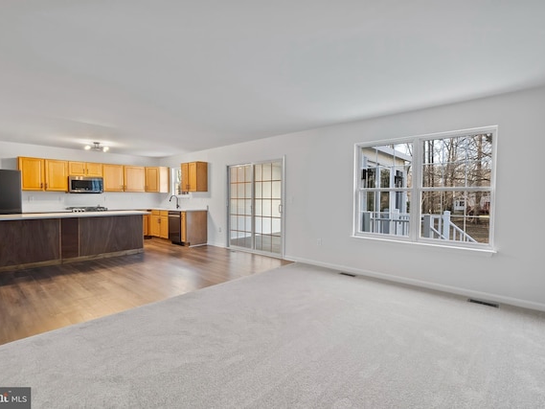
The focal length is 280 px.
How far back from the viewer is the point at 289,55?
246 centimetres

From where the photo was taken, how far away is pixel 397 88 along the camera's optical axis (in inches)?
125

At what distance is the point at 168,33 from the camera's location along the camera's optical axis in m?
2.12

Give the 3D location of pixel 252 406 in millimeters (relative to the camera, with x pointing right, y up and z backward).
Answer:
(-117, -1182, -1654)

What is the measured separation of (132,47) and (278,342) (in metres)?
2.73

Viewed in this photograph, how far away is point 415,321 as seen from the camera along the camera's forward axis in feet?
9.22

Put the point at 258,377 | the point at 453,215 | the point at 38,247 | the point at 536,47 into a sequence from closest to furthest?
1. the point at 258,377
2. the point at 536,47
3. the point at 453,215
4. the point at 38,247

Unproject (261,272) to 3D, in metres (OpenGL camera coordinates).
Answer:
(-0.17, -1.09, -4.53)

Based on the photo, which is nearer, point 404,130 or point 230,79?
point 230,79

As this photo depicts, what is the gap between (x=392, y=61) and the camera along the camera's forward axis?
2563 mm

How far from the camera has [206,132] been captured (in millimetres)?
5322

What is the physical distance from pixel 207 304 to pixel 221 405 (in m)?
1.60

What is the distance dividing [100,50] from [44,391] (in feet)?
8.26

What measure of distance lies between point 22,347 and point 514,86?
5.30m

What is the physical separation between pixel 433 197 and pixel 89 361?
14.1ft

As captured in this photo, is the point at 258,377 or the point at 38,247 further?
the point at 38,247

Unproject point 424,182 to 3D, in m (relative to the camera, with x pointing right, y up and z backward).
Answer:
(2.17, 0.31, -4.05)

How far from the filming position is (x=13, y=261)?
4.60 metres

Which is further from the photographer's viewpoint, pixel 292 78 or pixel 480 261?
pixel 480 261

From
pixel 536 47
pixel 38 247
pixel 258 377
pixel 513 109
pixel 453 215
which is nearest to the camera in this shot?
pixel 258 377

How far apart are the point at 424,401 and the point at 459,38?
2.57 metres

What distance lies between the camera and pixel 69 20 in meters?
1.96

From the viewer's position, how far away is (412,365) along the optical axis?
2.07 metres
